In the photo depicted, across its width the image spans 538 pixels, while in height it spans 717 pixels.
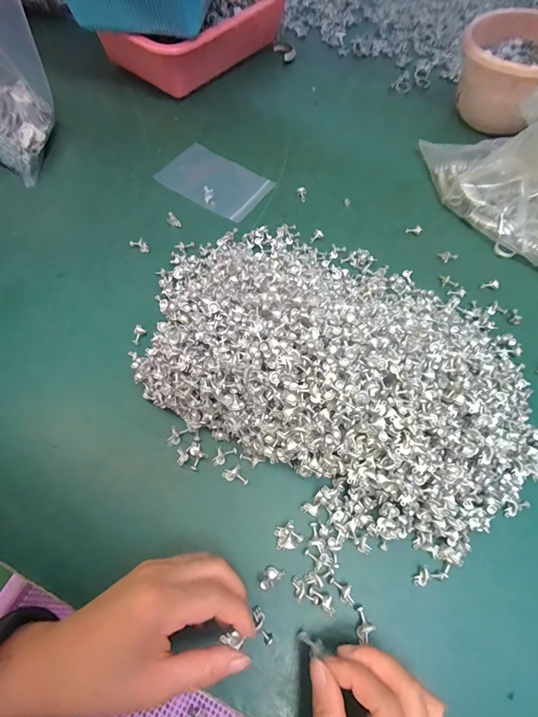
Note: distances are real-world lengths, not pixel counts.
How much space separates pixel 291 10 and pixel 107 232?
51.7cm

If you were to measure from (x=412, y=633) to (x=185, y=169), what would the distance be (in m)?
0.488

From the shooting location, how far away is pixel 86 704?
16.9 centimetres

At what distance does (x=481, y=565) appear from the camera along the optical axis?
0.260 m

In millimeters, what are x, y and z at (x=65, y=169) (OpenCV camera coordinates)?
(-234, -218, 416)

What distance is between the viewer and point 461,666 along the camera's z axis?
23.8 cm

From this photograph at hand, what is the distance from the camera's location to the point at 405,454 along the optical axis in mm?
235

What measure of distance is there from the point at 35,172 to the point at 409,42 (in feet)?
1.897

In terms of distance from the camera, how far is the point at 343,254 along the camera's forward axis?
14.97 inches

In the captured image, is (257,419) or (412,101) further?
(412,101)

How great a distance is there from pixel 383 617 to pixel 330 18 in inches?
31.28

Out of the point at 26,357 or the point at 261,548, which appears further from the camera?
the point at 26,357

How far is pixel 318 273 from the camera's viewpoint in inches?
13.44

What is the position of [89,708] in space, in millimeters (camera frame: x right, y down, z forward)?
(-85, 165, 171)

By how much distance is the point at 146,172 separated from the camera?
422 mm

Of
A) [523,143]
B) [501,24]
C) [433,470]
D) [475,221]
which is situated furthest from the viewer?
[501,24]

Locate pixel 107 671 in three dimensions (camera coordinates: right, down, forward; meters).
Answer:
(-0.077, 0.149, 0.172)

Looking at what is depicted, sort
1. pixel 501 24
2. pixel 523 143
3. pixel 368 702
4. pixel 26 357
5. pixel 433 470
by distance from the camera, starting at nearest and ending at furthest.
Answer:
pixel 368 702 → pixel 433 470 → pixel 26 357 → pixel 523 143 → pixel 501 24

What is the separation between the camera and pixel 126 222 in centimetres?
38.3

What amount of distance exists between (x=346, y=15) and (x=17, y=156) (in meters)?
0.554

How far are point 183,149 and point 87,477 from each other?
385 mm

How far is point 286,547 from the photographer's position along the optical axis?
0.834 ft

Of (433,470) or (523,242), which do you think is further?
(523,242)
